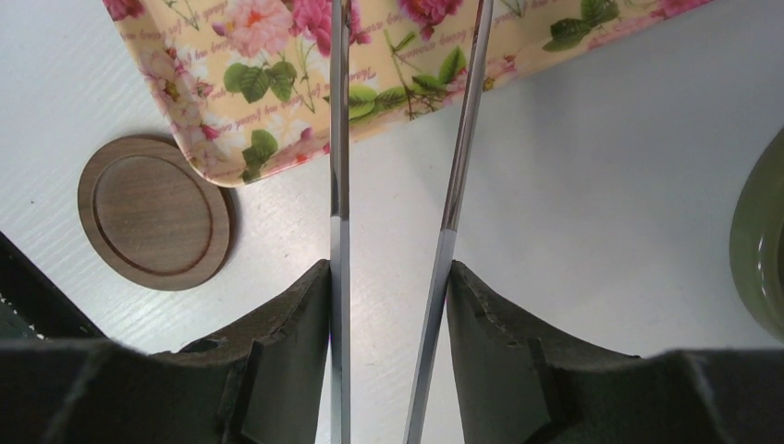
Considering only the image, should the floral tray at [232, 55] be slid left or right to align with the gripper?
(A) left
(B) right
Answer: (B)
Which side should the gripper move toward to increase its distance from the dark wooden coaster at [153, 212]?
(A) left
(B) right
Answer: (B)
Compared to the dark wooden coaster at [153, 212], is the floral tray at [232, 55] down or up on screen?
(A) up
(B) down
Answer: (A)
